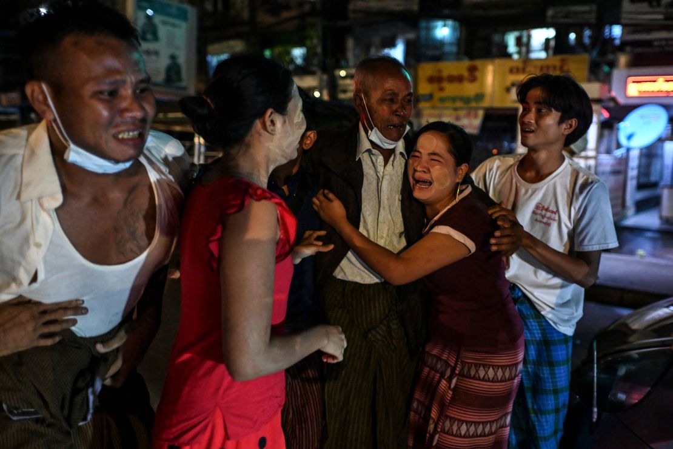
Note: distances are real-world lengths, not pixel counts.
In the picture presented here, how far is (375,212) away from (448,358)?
739 millimetres

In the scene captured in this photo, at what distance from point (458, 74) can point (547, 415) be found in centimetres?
1193

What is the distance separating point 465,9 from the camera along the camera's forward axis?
14.1m

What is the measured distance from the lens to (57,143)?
62.6 inches

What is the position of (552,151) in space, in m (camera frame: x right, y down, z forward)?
(1.12, -0.37, 2.66)

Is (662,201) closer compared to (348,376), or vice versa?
(348,376)

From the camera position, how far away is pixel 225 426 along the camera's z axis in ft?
5.03

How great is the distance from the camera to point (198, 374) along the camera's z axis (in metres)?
1.53

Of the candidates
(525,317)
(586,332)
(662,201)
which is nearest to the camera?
(525,317)

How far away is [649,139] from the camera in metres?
10.7

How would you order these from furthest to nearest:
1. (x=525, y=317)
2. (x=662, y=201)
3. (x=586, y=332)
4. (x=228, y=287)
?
(x=662, y=201) > (x=586, y=332) > (x=525, y=317) > (x=228, y=287)

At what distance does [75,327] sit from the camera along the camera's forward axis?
65.8 inches

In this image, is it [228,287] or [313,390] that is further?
[313,390]

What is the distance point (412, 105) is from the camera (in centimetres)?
266

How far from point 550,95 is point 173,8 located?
20.1 ft

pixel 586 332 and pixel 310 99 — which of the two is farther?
pixel 586 332

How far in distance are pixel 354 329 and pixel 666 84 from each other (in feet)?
37.6

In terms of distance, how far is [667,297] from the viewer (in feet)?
20.6

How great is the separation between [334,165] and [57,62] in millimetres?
1241

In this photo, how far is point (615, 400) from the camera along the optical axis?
2.56 metres

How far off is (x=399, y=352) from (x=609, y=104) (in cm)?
1128

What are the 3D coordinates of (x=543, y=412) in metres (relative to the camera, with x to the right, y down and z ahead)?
(1.06, 0.96, 2.64)

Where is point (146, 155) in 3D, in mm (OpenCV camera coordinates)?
(-678, -248, 1836)
